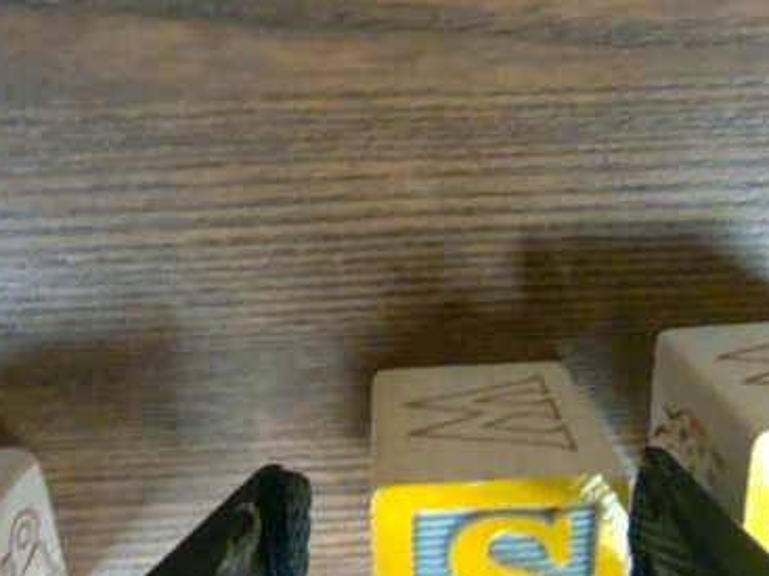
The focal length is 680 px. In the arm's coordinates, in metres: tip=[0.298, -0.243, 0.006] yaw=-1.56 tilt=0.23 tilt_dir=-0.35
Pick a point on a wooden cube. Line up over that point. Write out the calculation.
Wooden cube: at (501, 493)
Going straight down, the gripper lands at: (438, 500)
Offset right in the picture ≈ 0.006 m
Offset up in the picture ≈ 0.011 m
Picture right, in the arm's axes = (cos(yaw), sin(yaw)) = (cos(-1.56), sin(-1.56)) = (0.011, -1.000)
Picture up, in the arm's axes = (-sin(yaw), cos(yaw)) = (1.000, 0.011)
Move = offset right * picture right + offset up * picture up = 0.006 * (0.011, -1.000) + 0.011 * (1.000, 0.011) = (0.011, -0.006) m
New position = tip + move = (0.298, -0.243) + (0.011, -0.006) = (0.309, -0.249) m
Length of the move = sqrt(0.011^2 + (-0.006)^2) = 0.013 m
Lined up before the move (within 0.02 m)? 0.013 < 0.02, so yes
